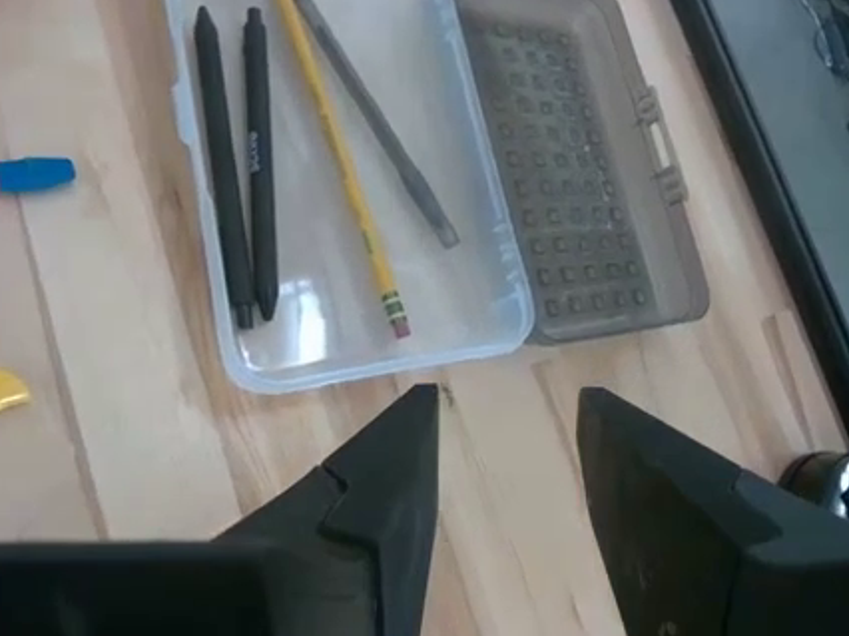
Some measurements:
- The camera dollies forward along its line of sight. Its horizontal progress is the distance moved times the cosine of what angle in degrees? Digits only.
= 58
